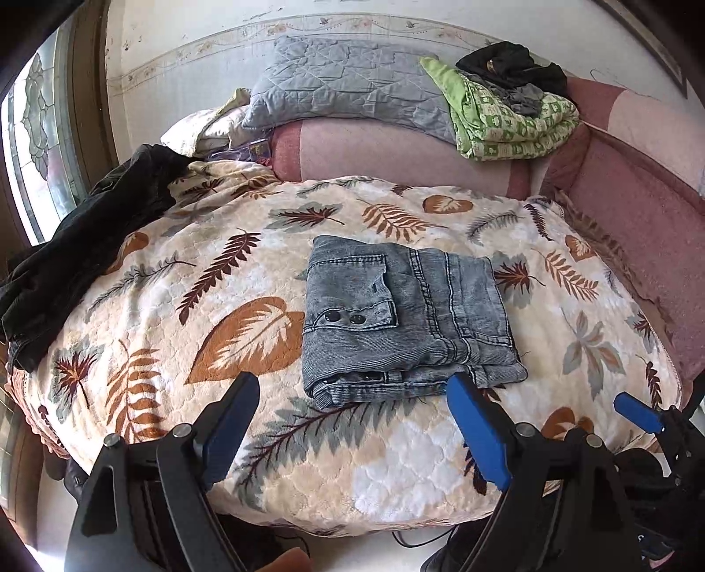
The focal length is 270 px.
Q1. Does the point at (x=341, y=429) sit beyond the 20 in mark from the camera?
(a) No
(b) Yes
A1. a

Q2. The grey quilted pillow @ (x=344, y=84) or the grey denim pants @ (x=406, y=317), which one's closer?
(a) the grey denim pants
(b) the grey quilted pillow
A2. a

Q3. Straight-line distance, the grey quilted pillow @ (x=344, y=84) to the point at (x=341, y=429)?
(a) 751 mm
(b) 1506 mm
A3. a

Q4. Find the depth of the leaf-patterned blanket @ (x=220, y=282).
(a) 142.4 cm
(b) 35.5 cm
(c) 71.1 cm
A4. b

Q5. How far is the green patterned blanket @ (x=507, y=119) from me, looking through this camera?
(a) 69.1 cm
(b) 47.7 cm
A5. b

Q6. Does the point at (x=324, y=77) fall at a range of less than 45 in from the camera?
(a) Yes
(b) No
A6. a

